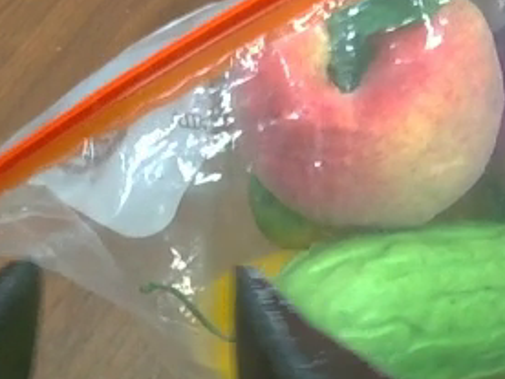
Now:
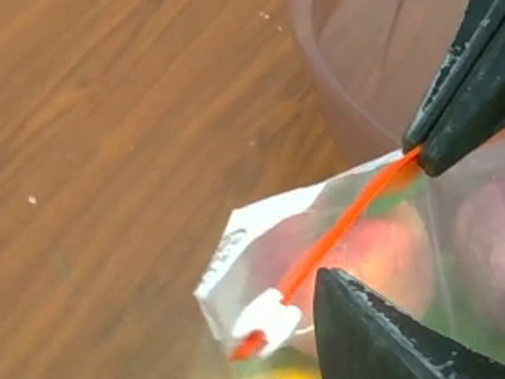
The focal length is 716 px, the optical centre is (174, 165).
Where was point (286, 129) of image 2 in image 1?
hidden
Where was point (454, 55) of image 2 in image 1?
moved
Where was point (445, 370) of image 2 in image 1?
on the gripper
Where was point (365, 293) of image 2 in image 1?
on the gripper
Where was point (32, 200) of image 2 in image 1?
out of view
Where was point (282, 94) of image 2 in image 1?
out of view
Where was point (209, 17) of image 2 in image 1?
out of view
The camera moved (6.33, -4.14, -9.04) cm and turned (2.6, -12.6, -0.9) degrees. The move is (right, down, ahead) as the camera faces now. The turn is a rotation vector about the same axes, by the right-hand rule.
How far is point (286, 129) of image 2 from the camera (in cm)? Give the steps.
Match in image 1: hidden, so can't triangulate
Estimated depth ≈ 56.4 cm
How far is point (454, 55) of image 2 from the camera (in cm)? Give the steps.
Match in image 1: it moved, so can't triangulate
Estimated depth ≈ 19.8 cm
